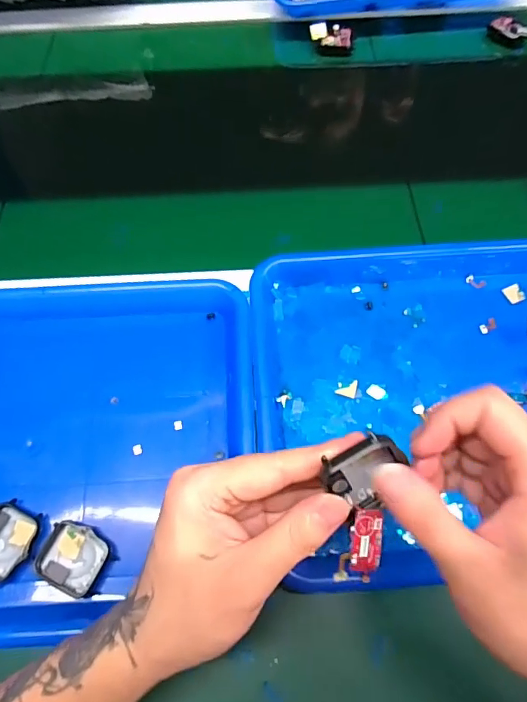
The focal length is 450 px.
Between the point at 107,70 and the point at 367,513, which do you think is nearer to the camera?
the point at 367,513

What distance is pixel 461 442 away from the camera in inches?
9.05

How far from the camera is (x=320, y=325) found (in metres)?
0.374

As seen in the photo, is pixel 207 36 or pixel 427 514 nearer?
pixel 427 514

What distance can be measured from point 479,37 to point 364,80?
16.70 inches

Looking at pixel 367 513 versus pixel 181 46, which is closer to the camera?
pixel 367 513

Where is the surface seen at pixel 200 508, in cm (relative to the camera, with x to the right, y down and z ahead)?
(-2.8, 6.9, 19.9)

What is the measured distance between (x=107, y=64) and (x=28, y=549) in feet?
2.173

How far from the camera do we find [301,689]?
11.09 inches

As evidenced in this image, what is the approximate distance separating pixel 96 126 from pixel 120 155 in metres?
0.117

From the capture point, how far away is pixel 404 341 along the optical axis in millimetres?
369

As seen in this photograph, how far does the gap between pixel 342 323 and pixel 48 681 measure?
0.291 m

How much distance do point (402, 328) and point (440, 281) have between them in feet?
0.201

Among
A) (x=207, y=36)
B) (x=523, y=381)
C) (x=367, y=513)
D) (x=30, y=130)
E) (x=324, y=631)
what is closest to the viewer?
(x=367, y=513)

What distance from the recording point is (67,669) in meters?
0.210

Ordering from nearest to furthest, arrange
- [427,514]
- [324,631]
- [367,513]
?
[427,514], [367,513], [324,631]

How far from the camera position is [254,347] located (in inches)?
13.52

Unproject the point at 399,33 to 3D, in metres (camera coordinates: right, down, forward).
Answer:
(0.181, -0.421, 0.595)

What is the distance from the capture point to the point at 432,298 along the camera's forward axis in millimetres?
387

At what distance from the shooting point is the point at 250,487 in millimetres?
202

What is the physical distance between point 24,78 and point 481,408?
769mm

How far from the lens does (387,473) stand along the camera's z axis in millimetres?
200

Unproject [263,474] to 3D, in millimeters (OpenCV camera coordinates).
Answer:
(0, 55, 203)
